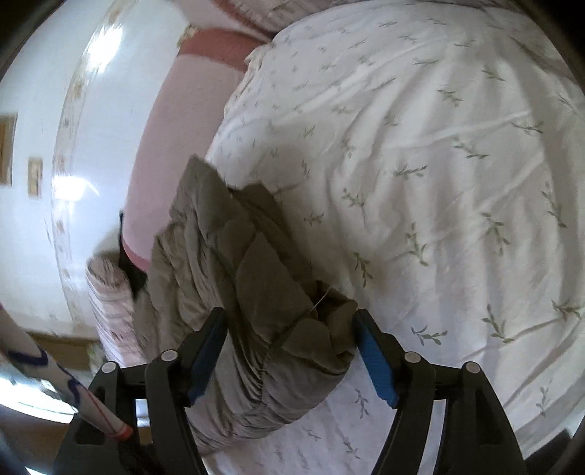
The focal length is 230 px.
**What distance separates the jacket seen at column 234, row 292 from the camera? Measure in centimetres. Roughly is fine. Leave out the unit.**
15

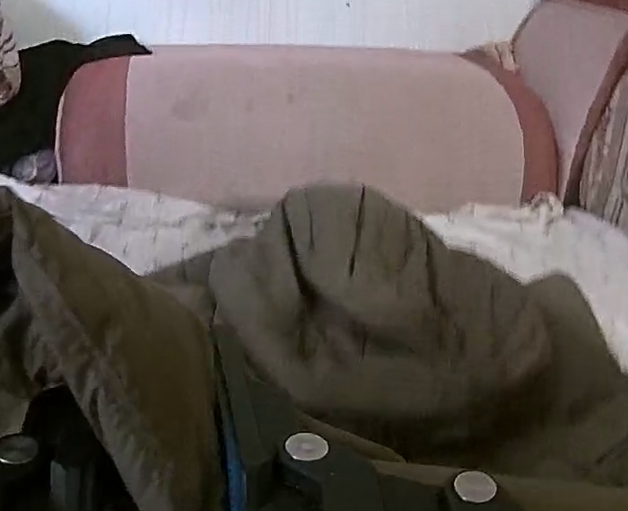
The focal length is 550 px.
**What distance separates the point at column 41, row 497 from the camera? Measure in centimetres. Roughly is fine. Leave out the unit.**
7

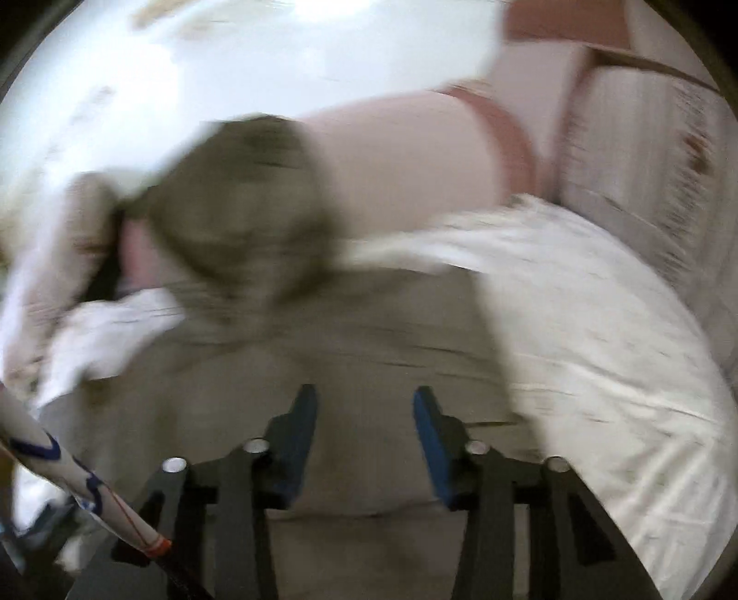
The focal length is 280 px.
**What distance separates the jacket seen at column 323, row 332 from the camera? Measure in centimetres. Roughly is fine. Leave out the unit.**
30

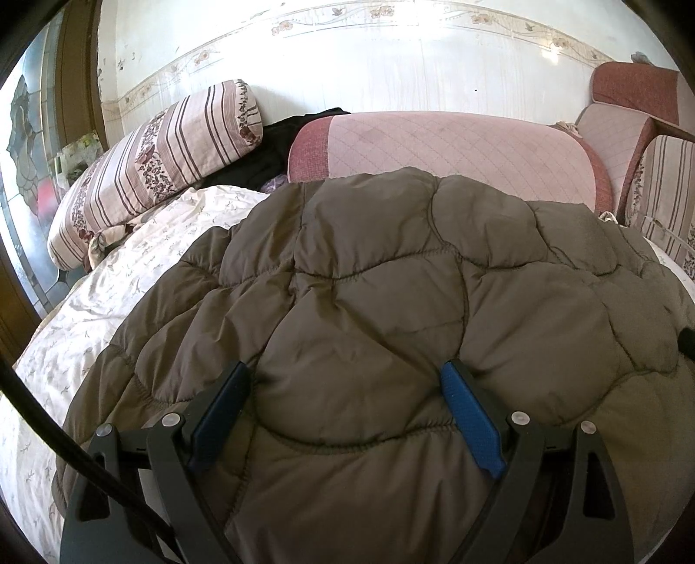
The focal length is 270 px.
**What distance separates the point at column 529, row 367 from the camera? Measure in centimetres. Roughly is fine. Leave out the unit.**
9

